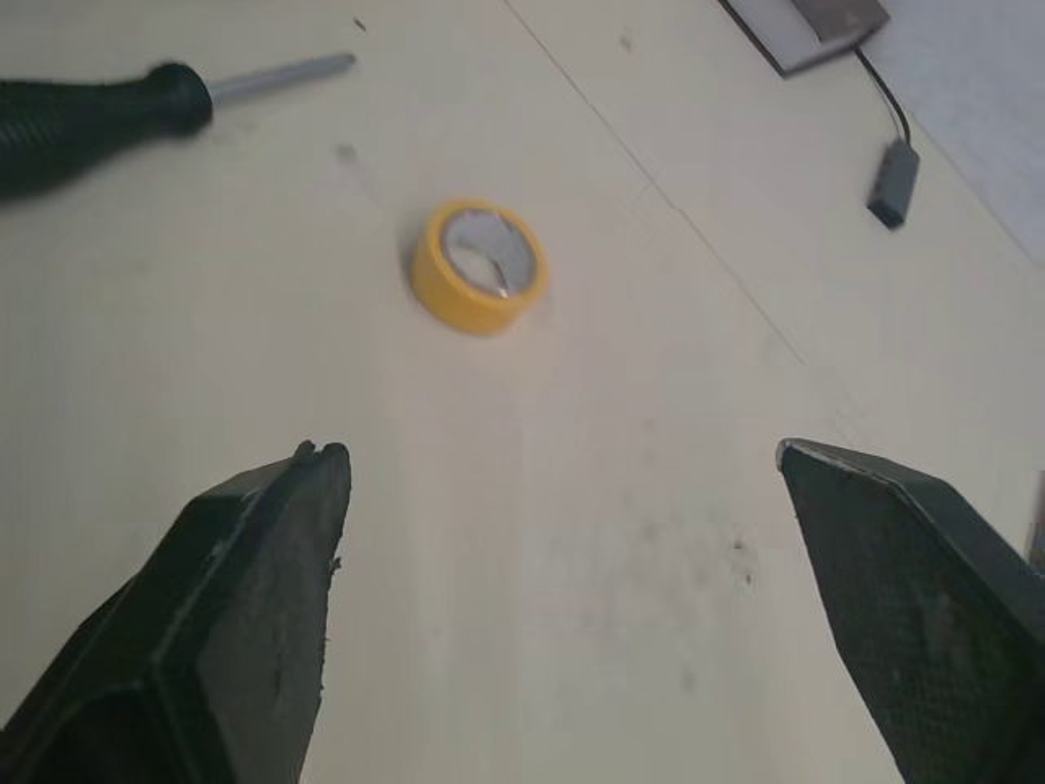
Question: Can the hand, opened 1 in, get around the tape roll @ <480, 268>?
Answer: No.

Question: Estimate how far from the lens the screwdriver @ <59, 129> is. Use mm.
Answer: About 169 mm.

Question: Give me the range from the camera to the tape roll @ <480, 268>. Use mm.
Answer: About 228 mm.

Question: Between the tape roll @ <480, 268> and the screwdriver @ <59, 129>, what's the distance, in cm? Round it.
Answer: About 13 cm.

